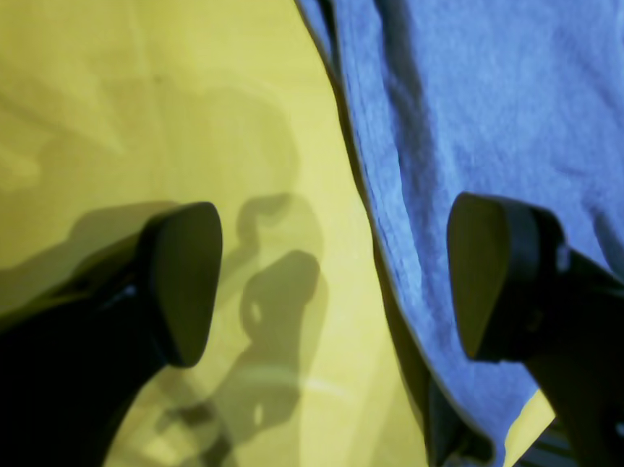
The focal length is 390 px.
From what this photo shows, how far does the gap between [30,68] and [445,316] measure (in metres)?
0.186

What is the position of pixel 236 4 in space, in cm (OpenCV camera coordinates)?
(-2.9, -9.0, 16.0)

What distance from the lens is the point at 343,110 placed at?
184mm

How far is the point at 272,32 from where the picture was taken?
16.8 centimetres

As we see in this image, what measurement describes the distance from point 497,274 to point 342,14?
0.151 m

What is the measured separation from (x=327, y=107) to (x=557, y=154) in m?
0.238

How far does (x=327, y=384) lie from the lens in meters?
0.162

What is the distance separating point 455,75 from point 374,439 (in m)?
0.206

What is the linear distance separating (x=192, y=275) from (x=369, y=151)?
0.377 ft

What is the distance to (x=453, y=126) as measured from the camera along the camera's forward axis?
219 millimetres

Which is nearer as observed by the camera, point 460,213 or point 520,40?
point 460,213

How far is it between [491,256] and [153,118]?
117 millimetres

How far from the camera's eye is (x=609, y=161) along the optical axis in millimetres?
386

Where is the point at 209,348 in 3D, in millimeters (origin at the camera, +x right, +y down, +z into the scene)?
(-36, 40, 140)

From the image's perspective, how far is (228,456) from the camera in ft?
0.455

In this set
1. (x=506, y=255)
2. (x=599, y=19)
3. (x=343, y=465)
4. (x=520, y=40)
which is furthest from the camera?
(x=599, y=19)

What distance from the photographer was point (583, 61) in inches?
14.43

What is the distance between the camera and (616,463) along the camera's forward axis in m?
0.057

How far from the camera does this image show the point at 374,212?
183mm

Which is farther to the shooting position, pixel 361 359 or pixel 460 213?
pixel 361 359

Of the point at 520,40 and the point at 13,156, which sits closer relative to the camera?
the point at 13,156

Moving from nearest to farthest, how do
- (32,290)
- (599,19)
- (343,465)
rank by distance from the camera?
(32,290) < (343,465) < (599,19)

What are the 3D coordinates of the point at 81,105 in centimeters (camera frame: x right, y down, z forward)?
(-7.0, -3.9, 12.7)
